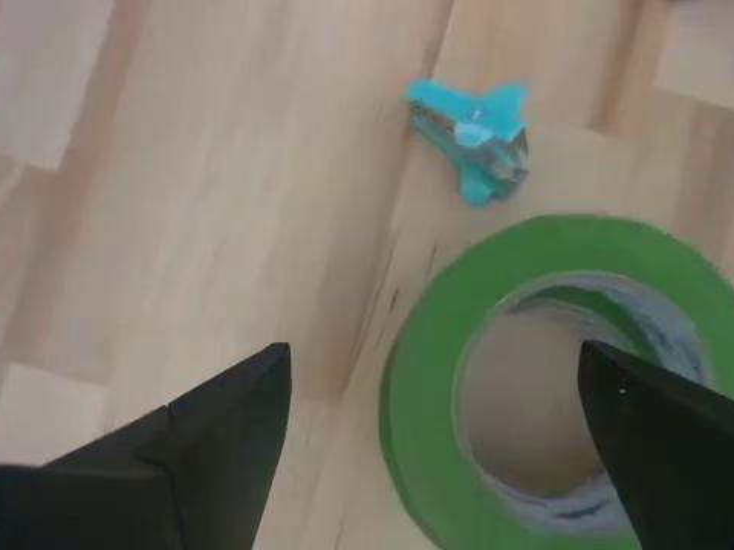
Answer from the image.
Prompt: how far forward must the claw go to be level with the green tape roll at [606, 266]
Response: approximately 2.2 in

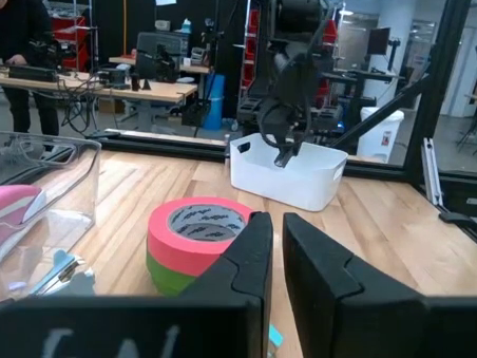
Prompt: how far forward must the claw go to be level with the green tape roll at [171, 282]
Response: approximately 6.7 in

